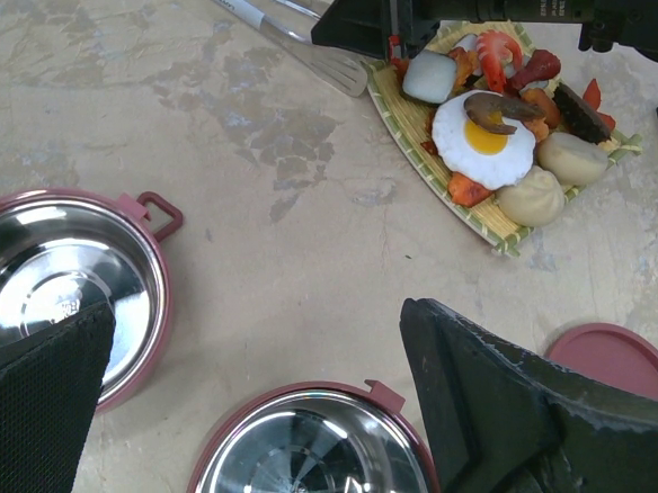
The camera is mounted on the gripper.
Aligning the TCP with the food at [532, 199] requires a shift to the right.
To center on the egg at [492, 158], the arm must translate right.
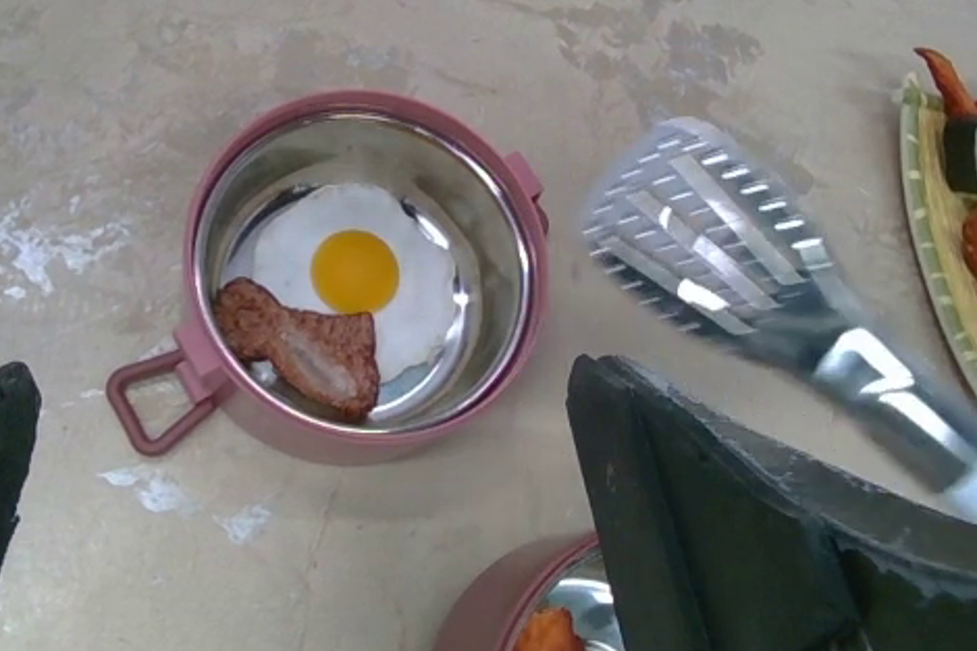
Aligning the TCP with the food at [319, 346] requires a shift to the left.
